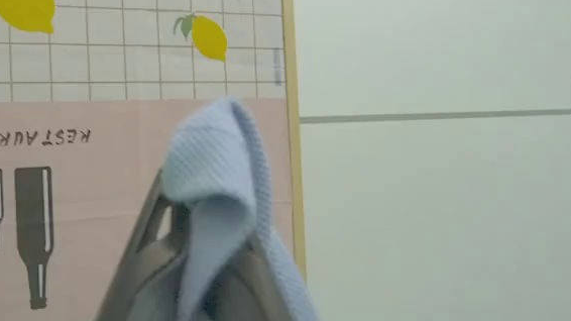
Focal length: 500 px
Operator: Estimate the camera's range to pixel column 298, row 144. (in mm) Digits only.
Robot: 810
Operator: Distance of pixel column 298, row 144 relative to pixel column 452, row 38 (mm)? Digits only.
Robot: 545
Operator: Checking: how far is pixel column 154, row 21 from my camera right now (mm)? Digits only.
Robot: 712
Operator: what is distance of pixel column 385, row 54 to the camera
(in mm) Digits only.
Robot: 1066
